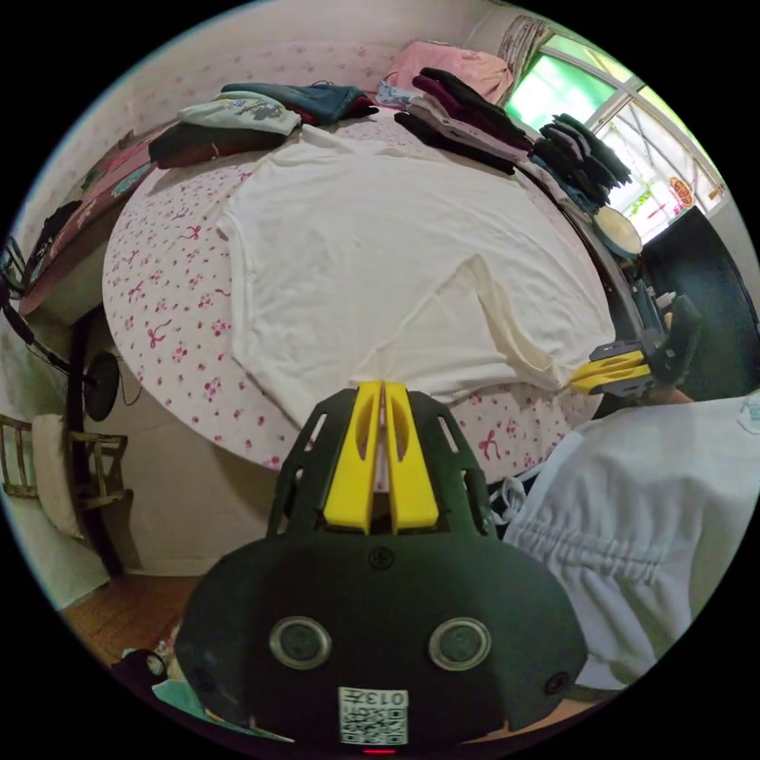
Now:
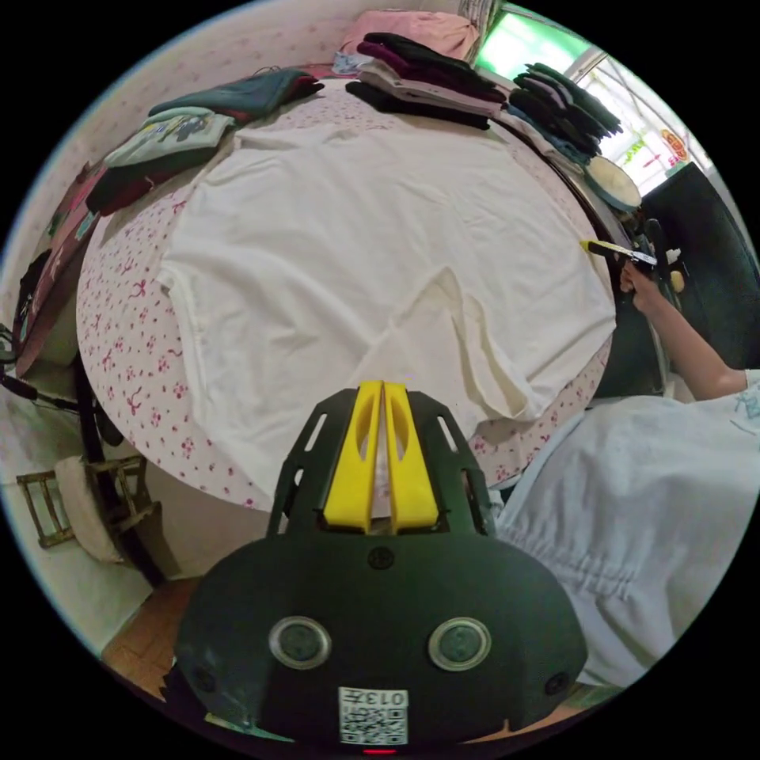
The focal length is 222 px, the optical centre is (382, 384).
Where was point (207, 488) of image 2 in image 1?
[224, 440]
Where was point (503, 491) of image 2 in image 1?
[524, 482]
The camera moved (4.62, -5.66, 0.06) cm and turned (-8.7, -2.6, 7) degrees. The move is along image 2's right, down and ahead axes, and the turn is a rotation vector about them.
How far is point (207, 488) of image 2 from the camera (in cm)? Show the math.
Match in image 1: (224, 440)
Lens distortion: too large to triangulate
Depth ~ 14.1 cm
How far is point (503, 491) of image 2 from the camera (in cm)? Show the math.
Match in image 1: (524, 482)
Lens distortion: too large to triangulate
Depth ~ 18.9 cm
